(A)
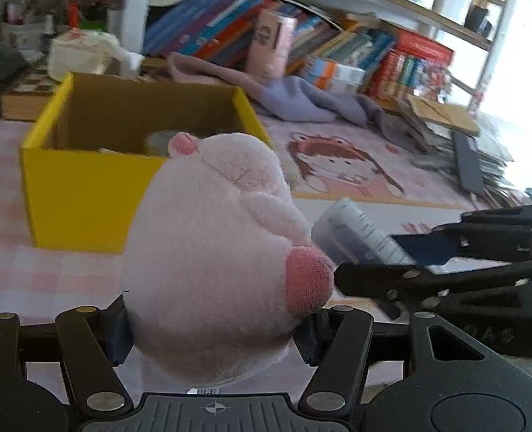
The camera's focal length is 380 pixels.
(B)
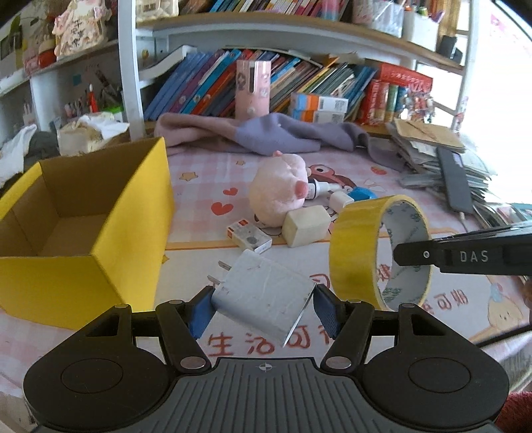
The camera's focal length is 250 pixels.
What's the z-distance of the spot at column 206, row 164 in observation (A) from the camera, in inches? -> about 5 inches
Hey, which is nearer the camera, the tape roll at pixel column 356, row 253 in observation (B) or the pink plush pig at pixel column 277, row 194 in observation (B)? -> the tape roll
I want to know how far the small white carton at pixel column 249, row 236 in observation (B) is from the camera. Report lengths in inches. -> about 12 inches
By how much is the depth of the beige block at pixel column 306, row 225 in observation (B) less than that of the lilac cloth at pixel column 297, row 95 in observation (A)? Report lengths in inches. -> 18 inches
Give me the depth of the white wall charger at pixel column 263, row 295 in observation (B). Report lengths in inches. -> about 5 inches
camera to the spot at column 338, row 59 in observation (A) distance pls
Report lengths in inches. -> about 35 inches
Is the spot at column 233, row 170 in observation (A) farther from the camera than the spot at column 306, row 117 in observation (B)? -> no
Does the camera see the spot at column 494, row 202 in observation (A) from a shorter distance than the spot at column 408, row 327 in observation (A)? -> no
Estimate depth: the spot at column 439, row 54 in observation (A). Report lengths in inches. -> about 37 inches
